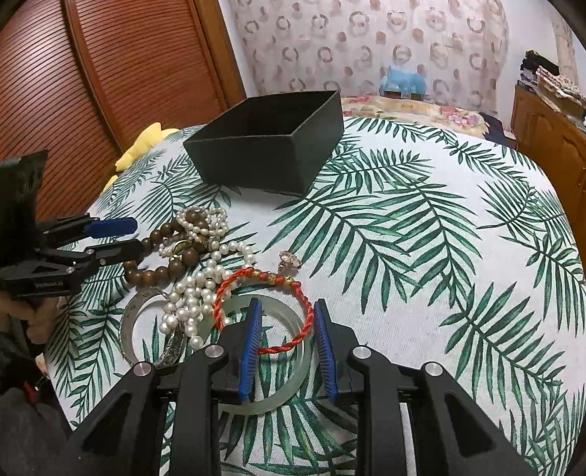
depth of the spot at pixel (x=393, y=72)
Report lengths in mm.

around 1449 millimeters

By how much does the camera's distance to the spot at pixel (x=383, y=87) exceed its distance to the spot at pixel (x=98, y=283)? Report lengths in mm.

around 1374 millimeters

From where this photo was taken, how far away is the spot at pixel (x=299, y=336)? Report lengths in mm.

around 116 millimeters

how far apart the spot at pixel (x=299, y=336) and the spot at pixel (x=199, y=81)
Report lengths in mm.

around 1400 millimeters

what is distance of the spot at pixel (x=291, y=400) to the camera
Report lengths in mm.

around 101 millimeters

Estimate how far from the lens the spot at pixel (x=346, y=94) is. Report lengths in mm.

around 1775 millimeters

